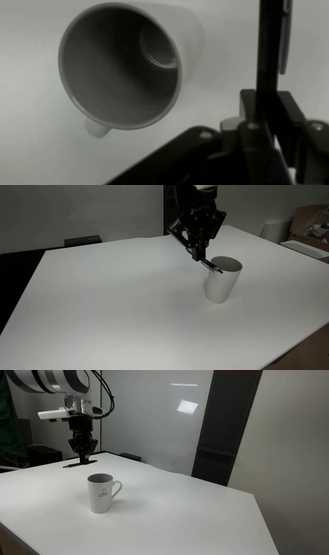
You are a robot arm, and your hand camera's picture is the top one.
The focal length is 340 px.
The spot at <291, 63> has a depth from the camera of 0.311 meters.
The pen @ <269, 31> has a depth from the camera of 0.155 meters.
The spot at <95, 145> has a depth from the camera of 0.398 meters.
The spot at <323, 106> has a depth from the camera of 0.316 meters.
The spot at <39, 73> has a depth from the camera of 0.388 meters.
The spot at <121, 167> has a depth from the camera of 0.398 meters.
